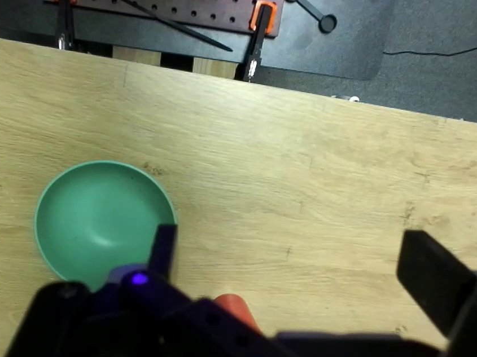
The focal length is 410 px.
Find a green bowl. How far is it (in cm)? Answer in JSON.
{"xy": [105, 205], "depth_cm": 49.5}
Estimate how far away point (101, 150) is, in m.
0.488
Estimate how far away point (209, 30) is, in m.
0.551
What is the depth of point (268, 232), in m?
0.530
